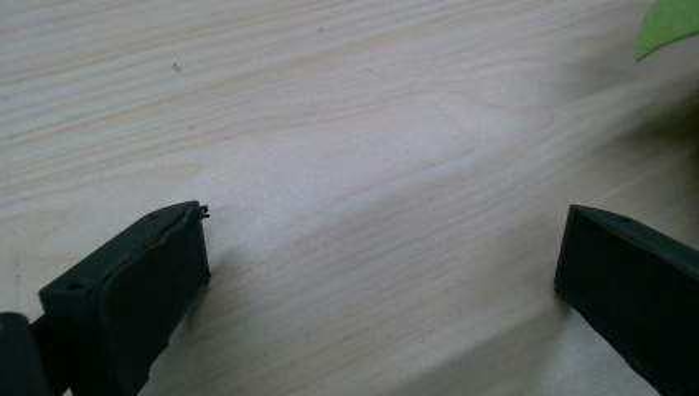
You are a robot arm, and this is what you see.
* **camera range to point column 187, row 296:** 0.076 m
* **point column 393, row 299 distance to camera:** 0.094 m
* **point column 50, row 22 camera distance:** 0.141 m
* **nearer to lens (point column 391, row 76 / point column 515, row 370):** point column 515, row 370
